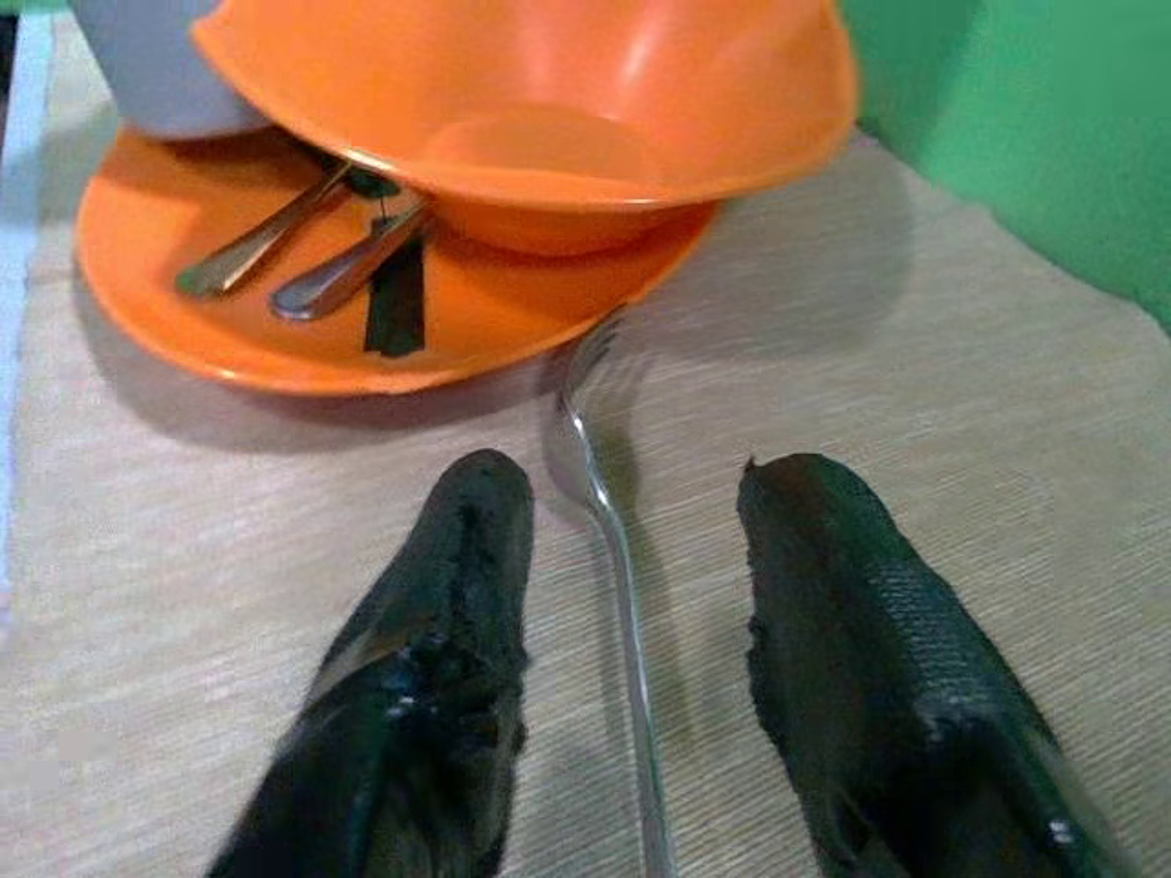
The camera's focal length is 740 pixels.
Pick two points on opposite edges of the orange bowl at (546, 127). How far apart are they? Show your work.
Actual span: about 14.5 cm
Edge pixels: (286, 127), (849, 127)
Span in the image = 849 - 286 = 563 px
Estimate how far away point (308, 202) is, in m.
0.244
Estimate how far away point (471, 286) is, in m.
0.225
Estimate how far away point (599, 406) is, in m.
0.201
